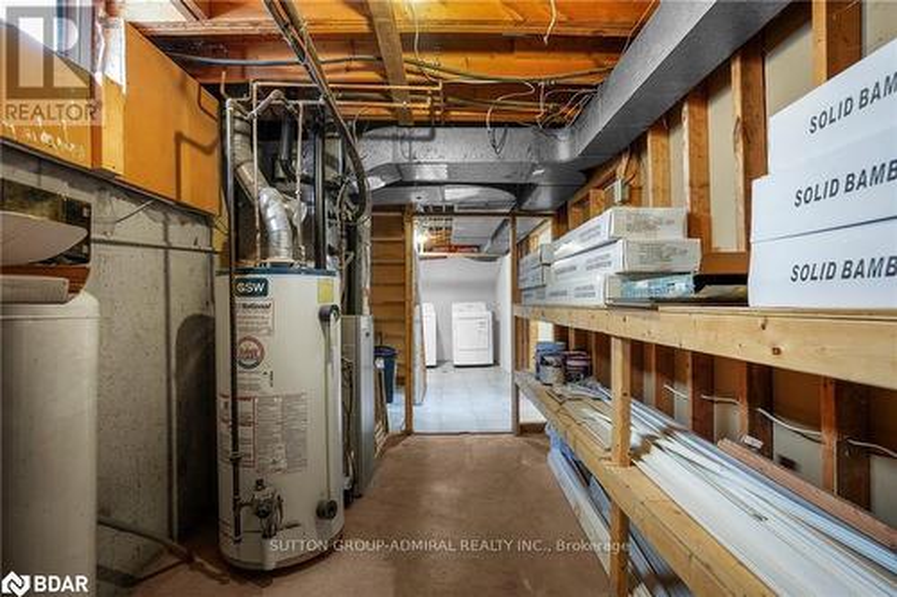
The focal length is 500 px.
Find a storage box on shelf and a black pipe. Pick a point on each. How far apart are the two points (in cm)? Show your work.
Storage box on shelf: at (623, 228), depth ≈ 195.2 cm
Black pipe: at (232, 316), depth ≈ 201.8 cm
Offset in the image plane ≈ 158.0 cm
Depth offset = 201.8 - 195.2 = 6.6 cm
Distance = sqrt(offset in the image plane^2 + depth offset^2) = sqrt(158.0^2 + 6.6^2) = 158.1 cm
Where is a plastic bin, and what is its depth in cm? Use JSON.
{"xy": [388, 368], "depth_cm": 456.7}
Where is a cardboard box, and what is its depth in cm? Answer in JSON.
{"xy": [630, 259], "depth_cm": 186.8}
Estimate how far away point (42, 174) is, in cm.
166.6
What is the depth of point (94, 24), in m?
1.857
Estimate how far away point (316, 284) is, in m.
2.152
